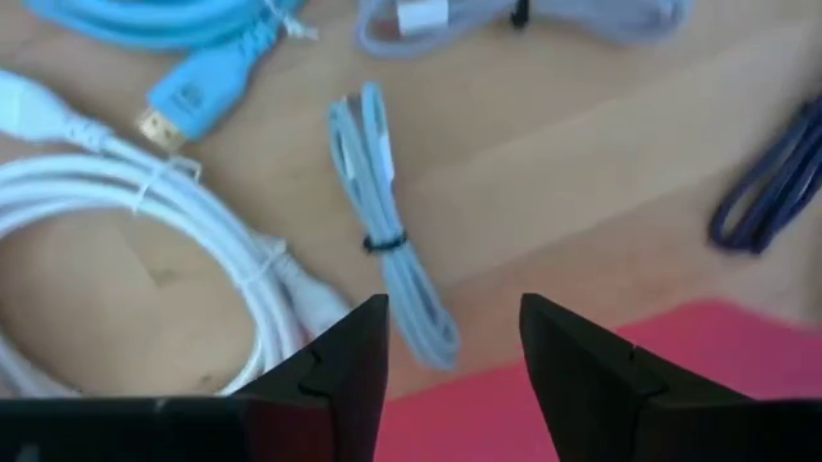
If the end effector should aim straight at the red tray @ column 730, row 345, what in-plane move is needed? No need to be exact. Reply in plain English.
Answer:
Shift 0.13 m to the right and 0.05 m down.
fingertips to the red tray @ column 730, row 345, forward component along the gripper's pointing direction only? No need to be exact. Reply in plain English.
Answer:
0.06 m along the approach axis.
